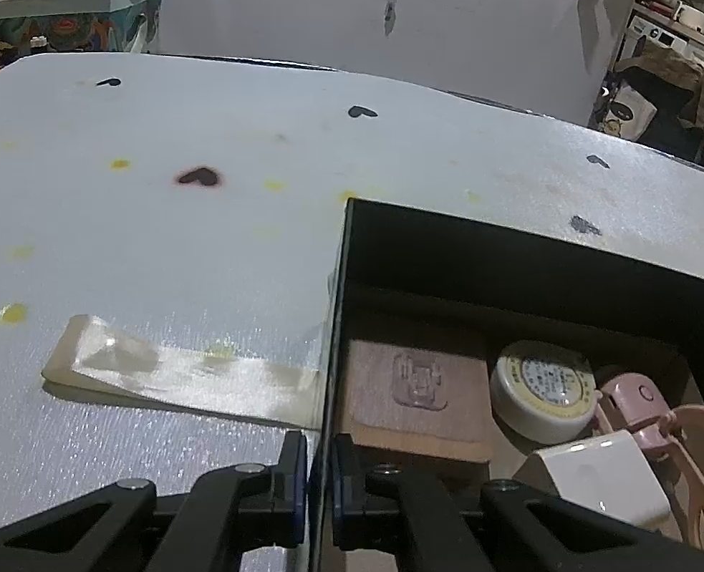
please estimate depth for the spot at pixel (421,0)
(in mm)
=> 1129 millimetres.
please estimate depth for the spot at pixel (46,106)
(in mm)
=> 409 millimetres.
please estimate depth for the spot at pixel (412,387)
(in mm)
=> 210 millimetres.
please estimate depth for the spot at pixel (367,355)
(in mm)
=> 221 millimetres.
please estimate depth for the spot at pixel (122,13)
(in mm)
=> 905 millimetres.
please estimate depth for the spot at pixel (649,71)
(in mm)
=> 1111 millimetres.
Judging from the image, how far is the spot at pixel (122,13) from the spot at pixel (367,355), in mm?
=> 1010 millimetres.
